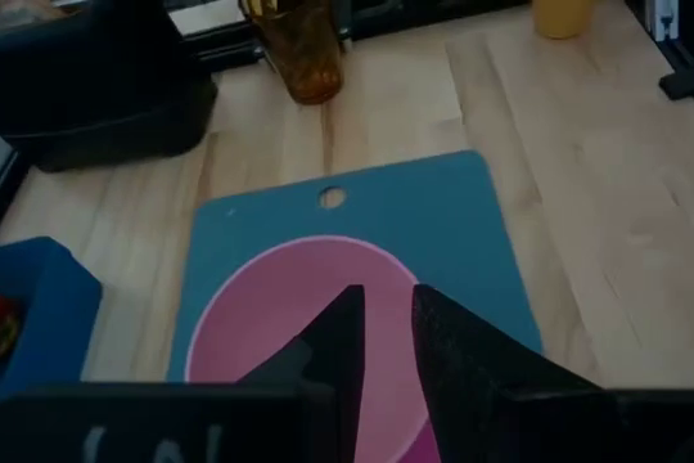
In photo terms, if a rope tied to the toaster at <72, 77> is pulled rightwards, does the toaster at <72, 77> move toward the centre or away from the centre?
Toward the centre.
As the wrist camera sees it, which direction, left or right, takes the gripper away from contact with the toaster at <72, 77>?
Right.
